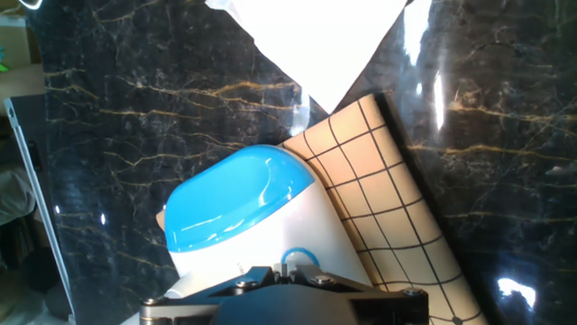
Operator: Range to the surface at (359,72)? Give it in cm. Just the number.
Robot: 25
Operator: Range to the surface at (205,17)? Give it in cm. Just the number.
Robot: 30
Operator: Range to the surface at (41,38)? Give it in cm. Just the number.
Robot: 40
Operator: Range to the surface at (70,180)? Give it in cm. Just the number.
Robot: 43
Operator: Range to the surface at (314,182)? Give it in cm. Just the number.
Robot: 26
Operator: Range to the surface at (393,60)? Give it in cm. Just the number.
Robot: 23
